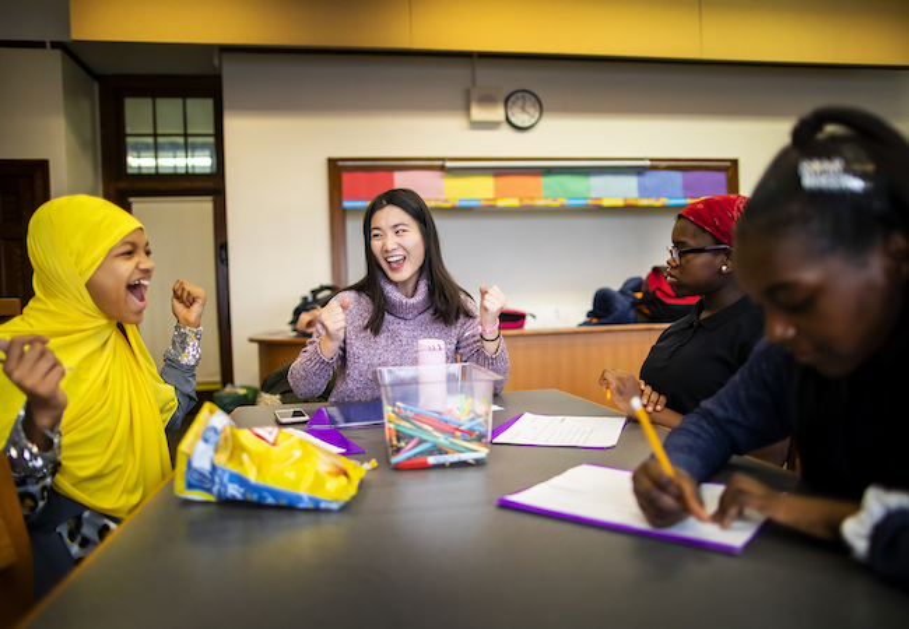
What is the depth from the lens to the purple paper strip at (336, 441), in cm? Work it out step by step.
Edges: (306, 431), (365, 451)
Actual size across the line of sight ≈ 12.7 cm
Size in pixels = √((365 - 306)² + (451 - 431)²) = 62 px
Focal length ≈ 620 px
Depth = focal length · actual size / size in pixels = 620 · 12.7 / 62 = 127.0 cm
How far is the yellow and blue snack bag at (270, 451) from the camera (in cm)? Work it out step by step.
Edges: (180, 442), (350, 499)
Actual size across the line of sight ≈ 25.3 cm
Size in pixels = √((350 - 180)² + (499 - 442)²) = 179 px
Depth = focal length · actual size / size in pixels = 620 · 25.3 / 179 = 87.6 cm
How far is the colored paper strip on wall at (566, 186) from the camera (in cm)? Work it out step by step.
Edges: (542, 185), (590, 185)
Actual size across the line of sight ≈ 34.6 cm
Size in pixels = 590 - 542 = 48 px
Depth = focal length · actual size / size in pixels = 620 · 34.6 / 48 = 446.9 cm
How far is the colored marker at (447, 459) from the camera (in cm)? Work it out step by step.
Edges: (394, 465), (487, 454)
Actual size across the line of sight ≈ 15.8 cm
Size in pixels = √((487 - 394)² + (465 - 454)²) = 94 px
Depth = focal length · actual size / size in pixels = 620 · 15.8 / 94 = 104.2 cm
